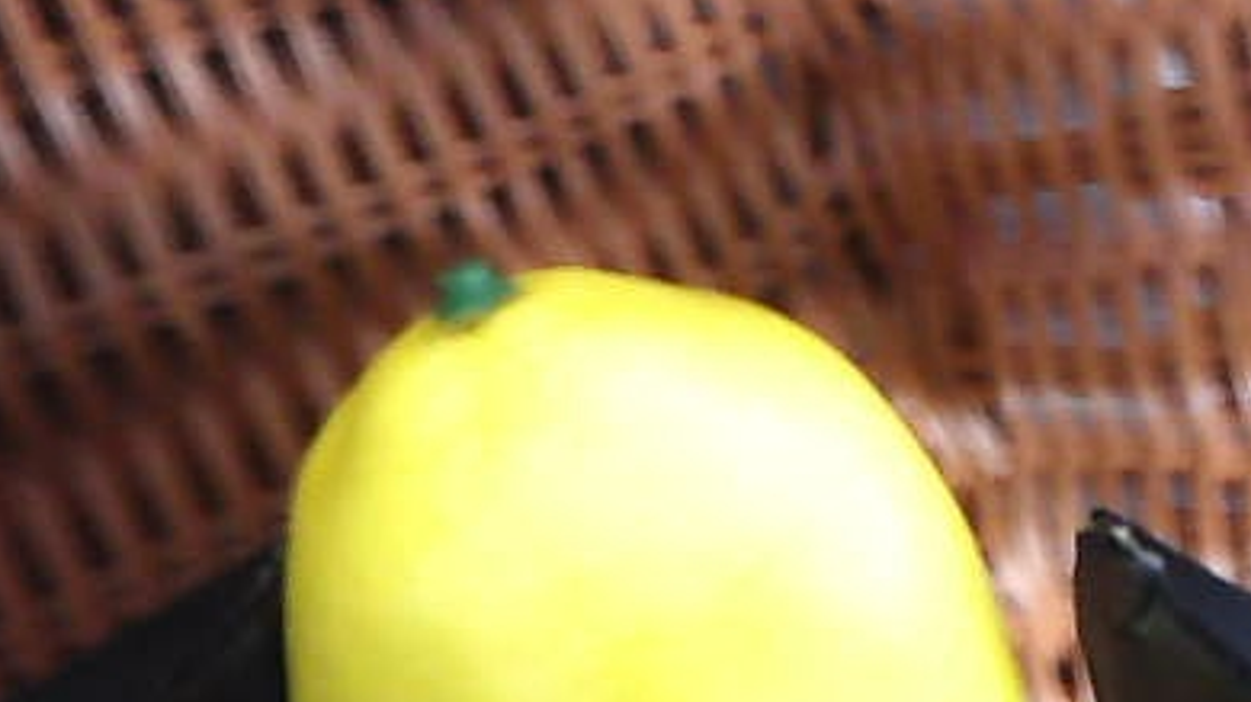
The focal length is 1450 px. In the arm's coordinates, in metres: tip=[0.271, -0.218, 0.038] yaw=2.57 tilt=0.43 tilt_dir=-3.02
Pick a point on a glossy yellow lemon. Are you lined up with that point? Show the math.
Glossy yellow lemon: at (655, 687)
Where the gripper would land: (709, 565)
Error right in the image ≈ -0.015 m
Error up in the image ≈ 0.002 m
Image right, in the arm's axes = (cos(yaw), sin(yaw)) = (cos(2.57), sin(2.57)) = (-0.841, 0.541)
Image up, in the arm's axes = (-sin(yaw), cos(yaw)) = (-0.541, -0.841)
Move = error right × image right + error up × image up = -0.015 × (-0.841, 0.541) + 0.002 × (-0.541, -0.841) = (0.012, -0.010) m
Goal = tip + move = (0.271, -0.218) + (0.012, -0.010) = (0.283, -0.228) m
Length of the move = √(0.012² + (-0.010)²) = 0.016 m
Lined up (within 0.02 m)? 0.016 < 0.02, so yes
